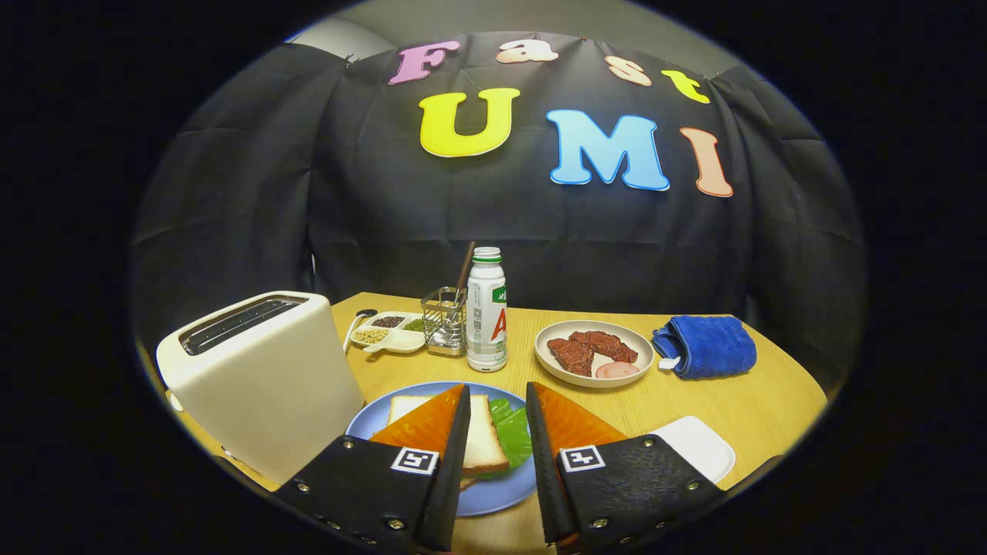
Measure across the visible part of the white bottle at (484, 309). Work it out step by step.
Real size: about 5.4 cm
Edge pixels: (466, 309), (505, 309)
Size in the image = 505 - 466 = 39 px
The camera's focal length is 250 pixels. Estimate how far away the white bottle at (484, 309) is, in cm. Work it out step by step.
Depth = focal length * real size / size in the image = 250 * 5.4 / 39 = 34.6 cm
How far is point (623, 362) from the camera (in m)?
0.353
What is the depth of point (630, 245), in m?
0.628
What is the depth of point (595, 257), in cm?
65.0
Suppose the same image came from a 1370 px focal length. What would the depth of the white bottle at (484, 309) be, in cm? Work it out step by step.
Depth = focal length * real size / size in the image = 1370 * 5.4 / 39 = 189.7 cm
